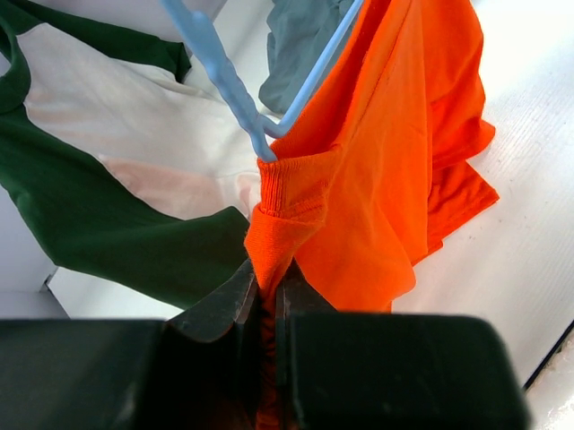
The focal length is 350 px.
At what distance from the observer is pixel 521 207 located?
38.8 cm

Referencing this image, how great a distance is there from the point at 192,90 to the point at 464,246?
0.498m

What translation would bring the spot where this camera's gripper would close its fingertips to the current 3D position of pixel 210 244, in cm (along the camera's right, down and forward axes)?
(-7.6, 1.0, 24.3)

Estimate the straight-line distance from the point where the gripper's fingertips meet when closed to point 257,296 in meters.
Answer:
0.045

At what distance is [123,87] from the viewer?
51.7cm

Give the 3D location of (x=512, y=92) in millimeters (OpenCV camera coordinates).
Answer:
(276, -154, 417)

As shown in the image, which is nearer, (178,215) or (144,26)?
(178,215)

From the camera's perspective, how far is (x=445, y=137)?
0.377 metres

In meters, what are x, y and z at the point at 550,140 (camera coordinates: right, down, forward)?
(0.300, -0.090, 0.390)

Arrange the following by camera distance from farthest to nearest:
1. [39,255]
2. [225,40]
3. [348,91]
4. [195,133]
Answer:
[39,255] > [225,40] > [195,133] > [348,91]

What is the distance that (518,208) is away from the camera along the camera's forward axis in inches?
15.33

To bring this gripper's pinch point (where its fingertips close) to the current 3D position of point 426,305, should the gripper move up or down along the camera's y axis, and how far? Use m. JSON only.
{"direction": "down", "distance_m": 0.083}

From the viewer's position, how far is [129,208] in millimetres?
372

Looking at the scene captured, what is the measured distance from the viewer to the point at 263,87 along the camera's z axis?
1.730 feet

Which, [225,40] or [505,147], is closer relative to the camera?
[505,147]

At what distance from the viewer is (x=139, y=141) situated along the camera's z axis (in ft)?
1.589

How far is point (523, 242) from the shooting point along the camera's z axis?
0.381 meters

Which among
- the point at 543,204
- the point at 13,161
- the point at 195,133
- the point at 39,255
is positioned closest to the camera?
the point at 13,161

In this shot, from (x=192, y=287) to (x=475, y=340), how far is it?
36.7 cm

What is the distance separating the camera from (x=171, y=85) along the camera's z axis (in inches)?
23.47

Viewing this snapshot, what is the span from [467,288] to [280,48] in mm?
426

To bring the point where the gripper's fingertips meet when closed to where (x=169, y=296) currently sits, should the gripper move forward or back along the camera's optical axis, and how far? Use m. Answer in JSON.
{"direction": "forward", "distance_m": 0.211}

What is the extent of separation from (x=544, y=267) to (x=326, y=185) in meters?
0.364

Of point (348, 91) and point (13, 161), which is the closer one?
point (348, 91)

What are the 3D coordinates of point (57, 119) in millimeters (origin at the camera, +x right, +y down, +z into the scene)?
(-244, -109, 376)

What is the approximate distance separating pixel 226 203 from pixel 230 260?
12.4cm

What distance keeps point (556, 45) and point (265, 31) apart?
0.417 metres
